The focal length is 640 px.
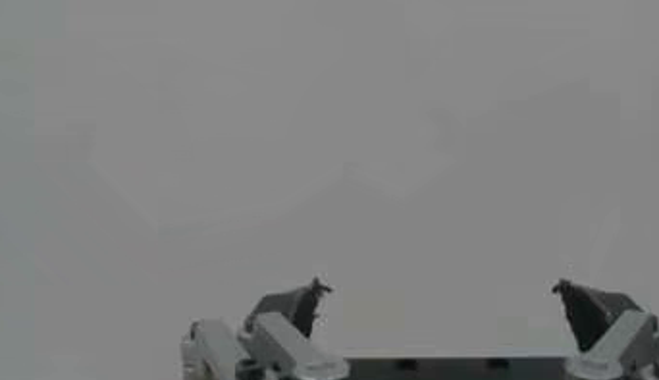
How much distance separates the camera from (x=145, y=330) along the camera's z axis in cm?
67.6

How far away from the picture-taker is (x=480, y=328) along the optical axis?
0.635 metres

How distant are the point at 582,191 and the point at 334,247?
25.9 centimetres

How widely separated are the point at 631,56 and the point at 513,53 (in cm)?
12.4

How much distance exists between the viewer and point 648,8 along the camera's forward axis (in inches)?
24.46

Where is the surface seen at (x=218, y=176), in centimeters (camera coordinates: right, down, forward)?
(-11.1, -1.5, 66.5)

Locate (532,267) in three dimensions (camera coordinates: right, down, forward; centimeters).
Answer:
(20.6, 7.8, 62.9)

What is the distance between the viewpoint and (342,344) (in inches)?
25.67

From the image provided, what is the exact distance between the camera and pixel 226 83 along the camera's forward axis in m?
0.662

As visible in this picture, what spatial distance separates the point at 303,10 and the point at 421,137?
179 mm

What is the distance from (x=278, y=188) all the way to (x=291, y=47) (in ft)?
0.475

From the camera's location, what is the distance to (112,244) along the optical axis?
67.8cm

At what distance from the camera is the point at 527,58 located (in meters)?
0.629

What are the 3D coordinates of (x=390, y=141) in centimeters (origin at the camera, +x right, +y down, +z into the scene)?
(6.3, -4.9, 64.4)

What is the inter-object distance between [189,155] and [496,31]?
0.339 metres

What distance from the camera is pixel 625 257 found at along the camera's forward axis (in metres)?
0.617

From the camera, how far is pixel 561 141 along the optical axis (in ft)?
2.048

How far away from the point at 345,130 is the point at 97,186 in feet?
0.851
